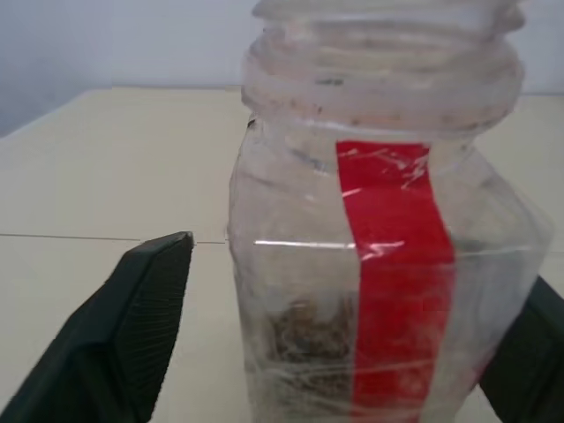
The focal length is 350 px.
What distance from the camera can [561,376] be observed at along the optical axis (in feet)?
0.203

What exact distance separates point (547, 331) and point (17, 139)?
0.500m

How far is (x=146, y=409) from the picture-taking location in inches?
2.66

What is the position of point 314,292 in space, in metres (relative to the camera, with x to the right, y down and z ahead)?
(0.006, 0.016, 0.067)

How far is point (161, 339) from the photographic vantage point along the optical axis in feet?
0.242

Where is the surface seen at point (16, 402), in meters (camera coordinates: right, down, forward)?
(-0.039, 0.028, 0.050)

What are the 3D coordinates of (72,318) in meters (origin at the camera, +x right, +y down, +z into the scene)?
(-0.037, 0.019, 0.061)

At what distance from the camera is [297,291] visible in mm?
69

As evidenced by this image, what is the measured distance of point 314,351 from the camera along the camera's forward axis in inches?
2.62

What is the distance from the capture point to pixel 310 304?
2.62 inches

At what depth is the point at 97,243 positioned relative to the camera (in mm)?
240

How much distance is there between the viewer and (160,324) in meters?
0.073

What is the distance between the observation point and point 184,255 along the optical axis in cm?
9.1
